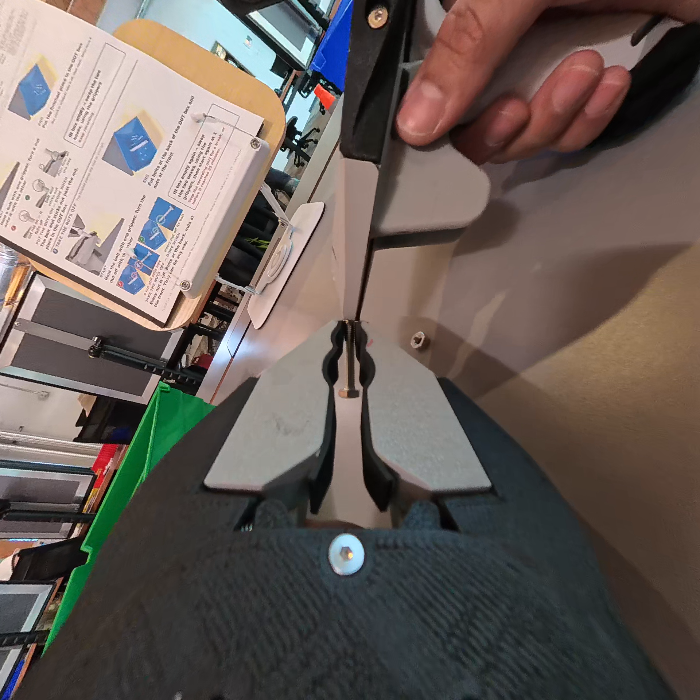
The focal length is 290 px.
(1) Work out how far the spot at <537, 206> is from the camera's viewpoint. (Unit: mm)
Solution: Roughly 153 mm
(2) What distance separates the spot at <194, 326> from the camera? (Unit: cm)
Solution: Roughly 224.2 cm
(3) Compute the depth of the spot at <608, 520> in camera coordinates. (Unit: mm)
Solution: Roughly 91 mm
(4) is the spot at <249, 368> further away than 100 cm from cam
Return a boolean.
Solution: False
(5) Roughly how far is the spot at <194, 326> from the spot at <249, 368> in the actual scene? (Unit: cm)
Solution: Roughly 208.6 cm
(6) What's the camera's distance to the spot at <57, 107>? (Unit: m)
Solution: Roughly 0.365 m
